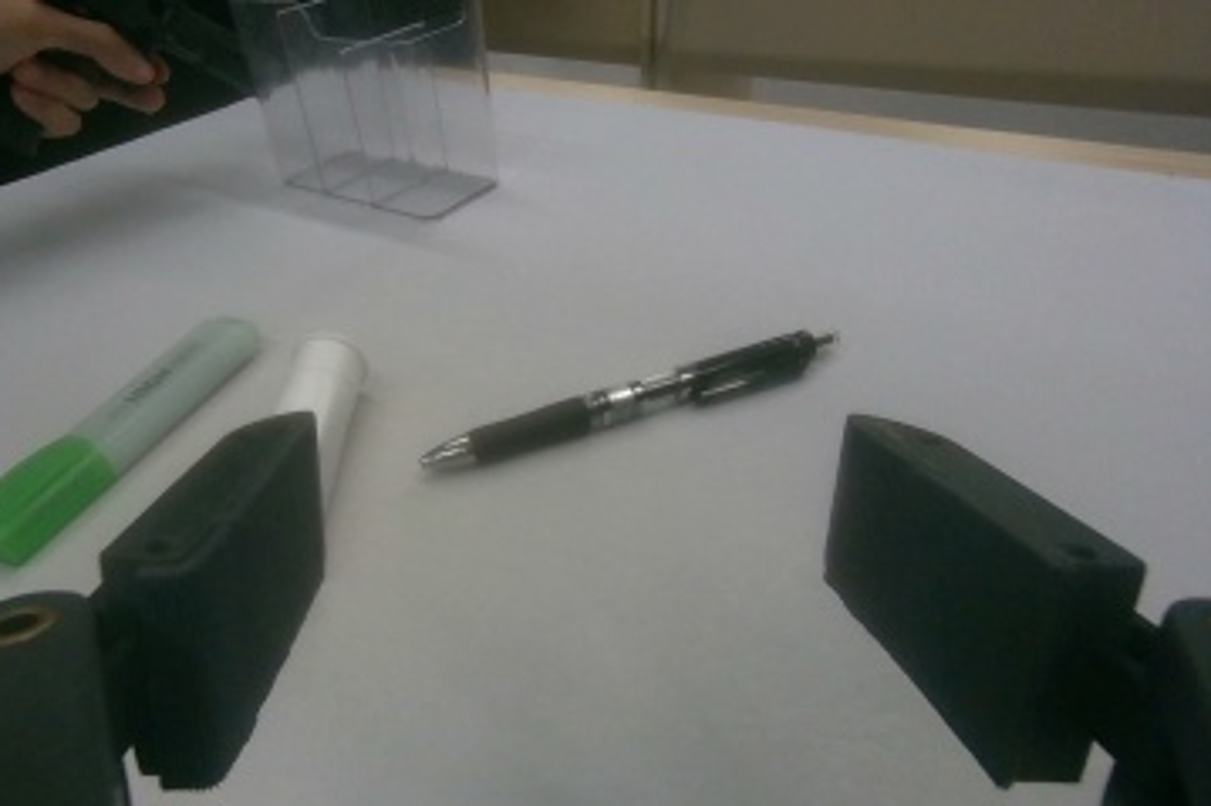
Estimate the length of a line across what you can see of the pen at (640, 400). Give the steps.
True size ≈ 14.4 cm
Edge pixels: (424, 464), (826, 346)
Size in pixels = sqrt((826 - 424)^2 + (464 - 346)^2) = 419 px
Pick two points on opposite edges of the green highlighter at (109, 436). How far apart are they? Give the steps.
True size ≈ 2.2 cm
Edge pixels: (91, 415), (133, 463)
Size in pixels = sqrt((133 - 91)^2 + (463 - 415)^2) = 64 px
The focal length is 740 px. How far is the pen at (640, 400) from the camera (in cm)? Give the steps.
Distance from the camera = focal length * true size / size in pixels = 740 * 14.4 / 419 = 25.4 cm
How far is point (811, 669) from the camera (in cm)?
16.6
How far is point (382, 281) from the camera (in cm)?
33.1
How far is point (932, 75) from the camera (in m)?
1.49
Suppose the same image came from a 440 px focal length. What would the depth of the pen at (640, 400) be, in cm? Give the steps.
Distance from the camera = focal length * true size / size in pixels = 440 * 14.4 / 419 = 15.1 cm
